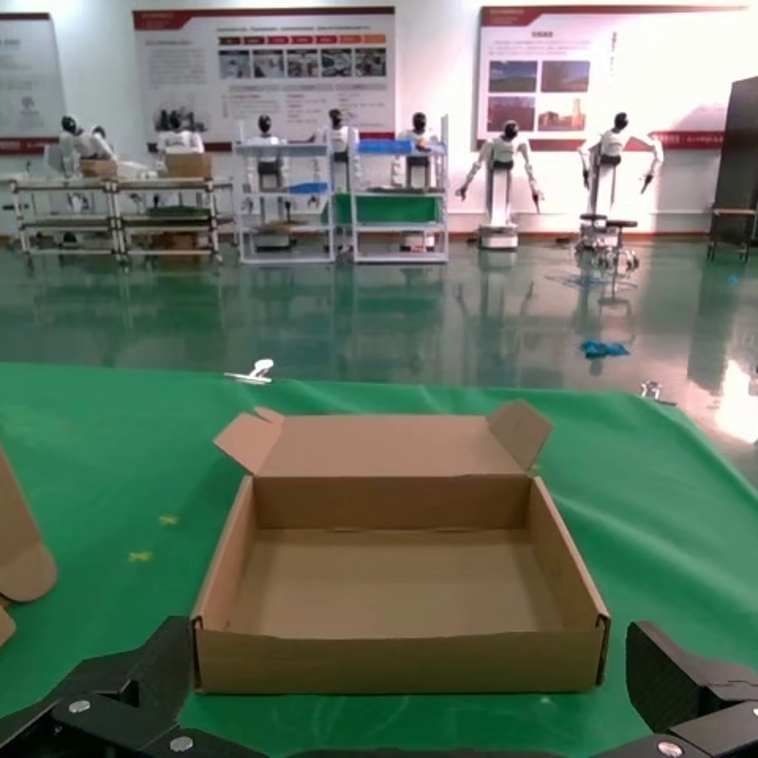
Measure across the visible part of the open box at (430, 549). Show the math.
Real size ≈ 24.1 cm
Edges: (216, 552), (576, 547)
Apparent size = √((576 - 216)² + (552 - 547)²) = 360 px
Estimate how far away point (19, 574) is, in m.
0.43
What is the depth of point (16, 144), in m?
5.50
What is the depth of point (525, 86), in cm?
551.1
